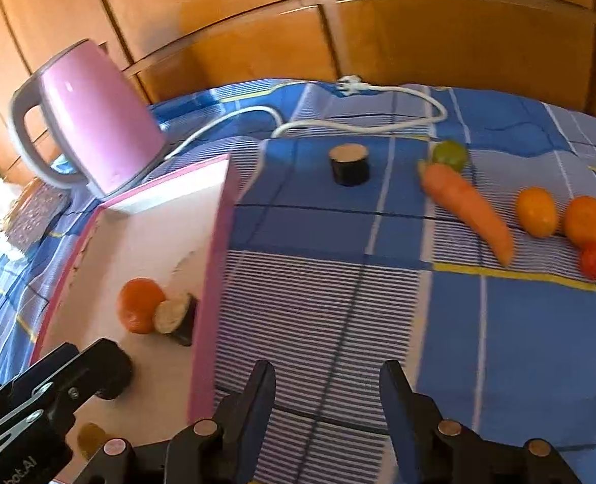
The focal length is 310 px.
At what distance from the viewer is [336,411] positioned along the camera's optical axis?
0.139m

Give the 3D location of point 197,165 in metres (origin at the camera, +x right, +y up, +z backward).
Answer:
(-0.104, 0.080, -0.306)

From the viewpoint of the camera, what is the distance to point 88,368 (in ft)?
0.358

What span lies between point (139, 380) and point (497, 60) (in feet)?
1.720

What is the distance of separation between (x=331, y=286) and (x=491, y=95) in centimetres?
34.1

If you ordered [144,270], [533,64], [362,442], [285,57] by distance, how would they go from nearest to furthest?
[362,442], [144,270], [533,64], [285,57]

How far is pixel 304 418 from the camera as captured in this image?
0.140 metres

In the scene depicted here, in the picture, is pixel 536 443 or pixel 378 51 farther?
pixel 378 51

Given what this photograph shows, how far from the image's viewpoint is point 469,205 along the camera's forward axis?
192mm

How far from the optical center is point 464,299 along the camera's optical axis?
0.537 feet

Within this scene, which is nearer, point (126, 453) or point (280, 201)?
point (126, 453)

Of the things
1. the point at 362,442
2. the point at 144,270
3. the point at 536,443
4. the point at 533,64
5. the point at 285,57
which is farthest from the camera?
the point at 285,57

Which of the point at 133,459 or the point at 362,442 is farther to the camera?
the point at 362,442

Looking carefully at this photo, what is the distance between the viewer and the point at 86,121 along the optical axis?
1.063 feet

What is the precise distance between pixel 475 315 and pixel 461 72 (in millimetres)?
363

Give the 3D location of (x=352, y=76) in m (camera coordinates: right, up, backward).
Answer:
(0.072, 0.243, -0.406)

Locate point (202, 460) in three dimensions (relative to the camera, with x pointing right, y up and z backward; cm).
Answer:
(-2.4, -5.1, -5.9)

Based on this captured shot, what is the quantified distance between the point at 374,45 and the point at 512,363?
1.363 feet

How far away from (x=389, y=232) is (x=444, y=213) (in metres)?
0.046

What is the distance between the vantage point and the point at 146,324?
187 millimetres

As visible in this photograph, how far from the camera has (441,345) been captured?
14.9cm

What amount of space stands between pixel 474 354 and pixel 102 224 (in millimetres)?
389

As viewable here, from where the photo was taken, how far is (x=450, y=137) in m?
0.275
